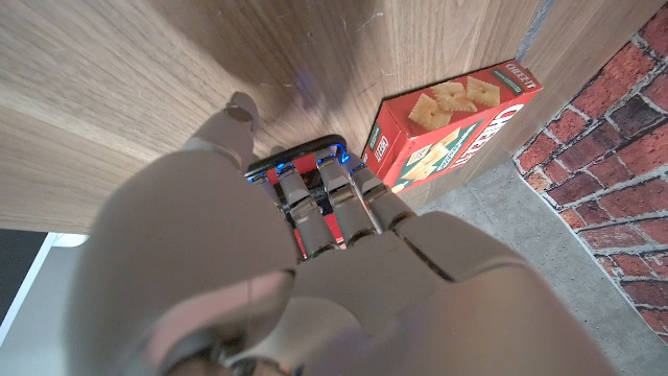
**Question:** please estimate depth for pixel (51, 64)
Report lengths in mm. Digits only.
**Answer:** 109

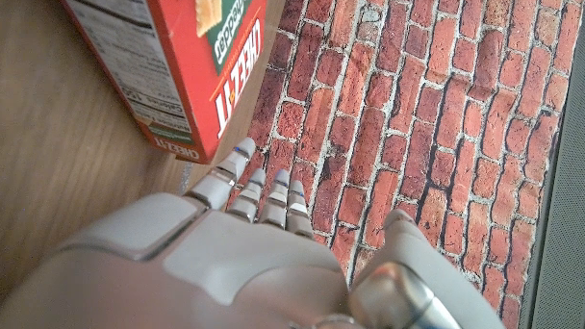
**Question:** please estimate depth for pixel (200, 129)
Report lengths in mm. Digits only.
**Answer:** 155

